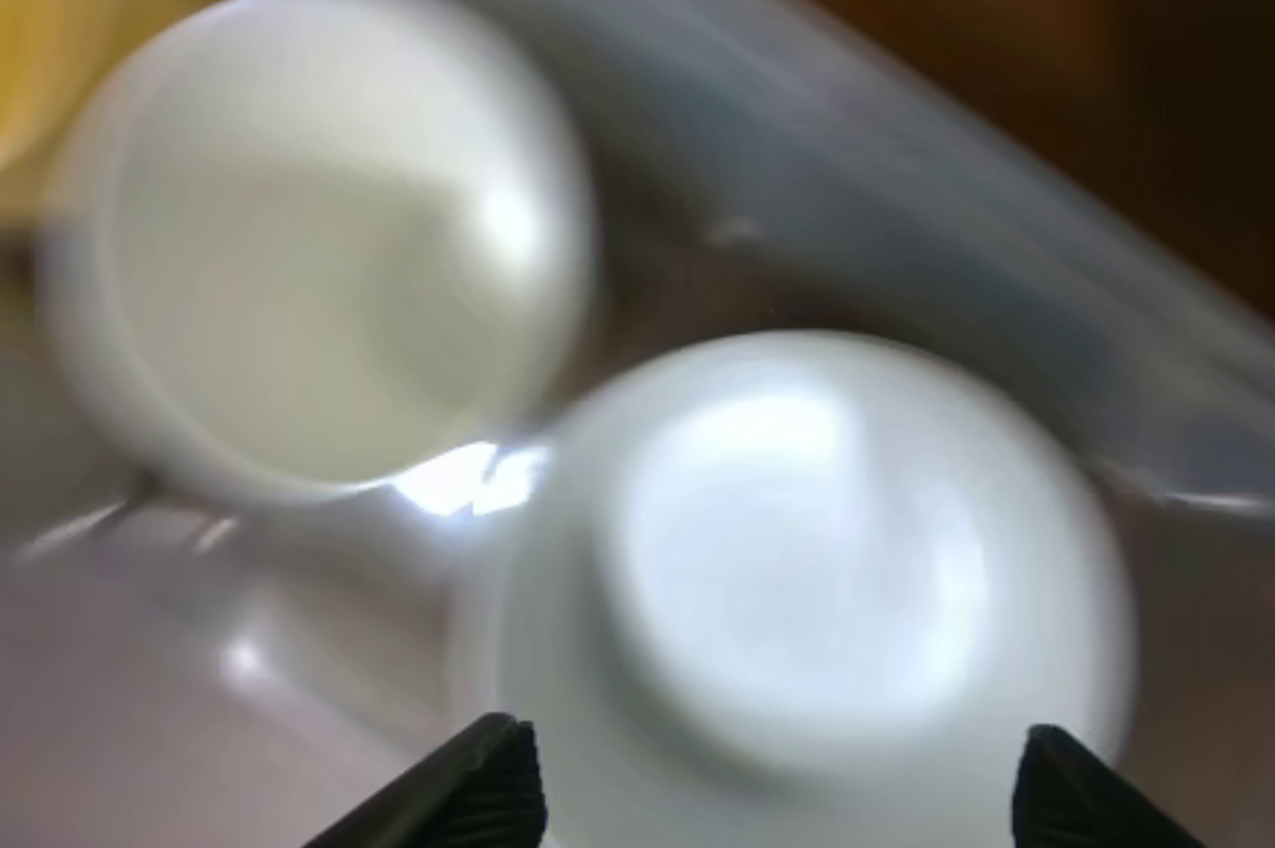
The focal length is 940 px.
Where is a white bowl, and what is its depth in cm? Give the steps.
Pixel: (385, 108)
Opposite edges: (208, 12), (417, 462)
Span in pixels = sqrt((417 - 208)^2 + (462 - 12)^2) = 496 px
Actual span: about 7.2 cm
Distance from the camera = focal length * actual span / span in pixels = 940 * 7.2 / 496 = 13.6 cm
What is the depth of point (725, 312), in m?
0.231
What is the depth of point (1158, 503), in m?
0.242
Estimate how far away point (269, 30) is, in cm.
13.7
